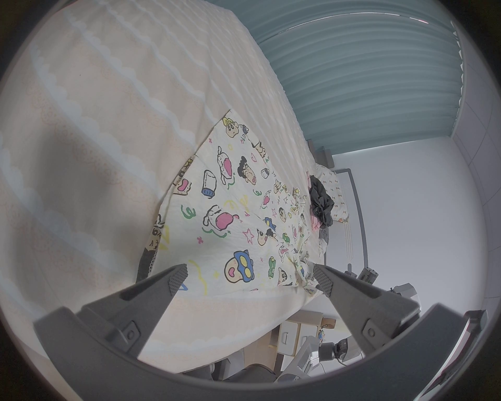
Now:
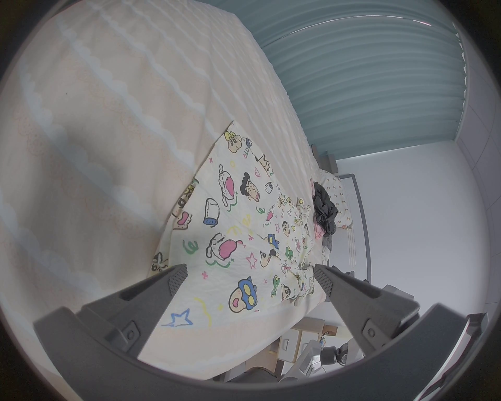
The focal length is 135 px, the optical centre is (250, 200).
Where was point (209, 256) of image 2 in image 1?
[206, 224]
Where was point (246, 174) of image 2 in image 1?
[243, 157]
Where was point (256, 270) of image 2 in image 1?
[253, 246]
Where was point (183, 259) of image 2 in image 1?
[181, 222]
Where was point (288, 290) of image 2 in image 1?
[285, 275]
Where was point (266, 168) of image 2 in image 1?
[262, 155]
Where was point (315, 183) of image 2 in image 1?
[312, 176]
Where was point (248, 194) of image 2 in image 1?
[245, 177]
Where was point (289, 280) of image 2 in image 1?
[286, 265]
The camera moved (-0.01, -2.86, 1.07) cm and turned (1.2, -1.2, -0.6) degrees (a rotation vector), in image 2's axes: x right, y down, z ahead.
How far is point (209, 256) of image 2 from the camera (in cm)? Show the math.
Match in image 1: (206, 224)
Lens distortion: small
Corrected for the turn = (206, 224) rotated by (-1.2, 1.2, 0.6) degrees = (209, 226)
Parallax in y = 226 - 256 = -30 px
Pixels from centre = 226 - 200 = 26 px
Depth = (focal length · move down - pixels from centre · move ahead) / parallax = (135 · (-2.86) - 26 · 1.07) / (-30) = (-386.1 - 27.82) / (-30) = -413.92 / (-30) = 13.8 cm
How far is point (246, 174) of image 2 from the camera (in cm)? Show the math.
Match in image 1: (243, 157)
Lens distortion: small
Corrected for the turn = (243, 157) rotated by (-1.2, 1.2, 0.6) degrees = (246, 160)
Parallax in y = 160 - 174 = -14 px
Pixels from centre = 160 - 200 = -40 px
Depth = (focal length · move down - pixels from centre · move ahead) / parallax = (135 · (-2.86) - (-40) · 1.07) / (-14) = (-386.1 - (-42.8)) / (-14) = -343.3 / (-14) = 24.5 cm
